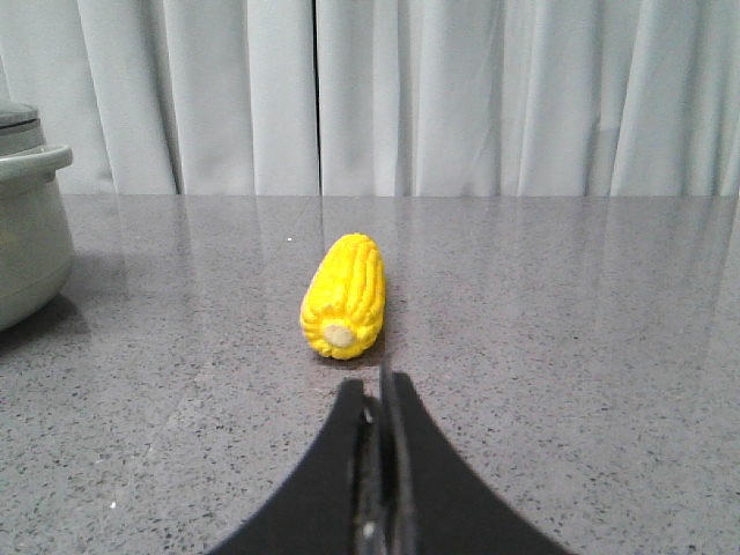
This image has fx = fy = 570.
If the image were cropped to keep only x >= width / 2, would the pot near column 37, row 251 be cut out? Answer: yes
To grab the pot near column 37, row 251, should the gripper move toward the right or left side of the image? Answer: left
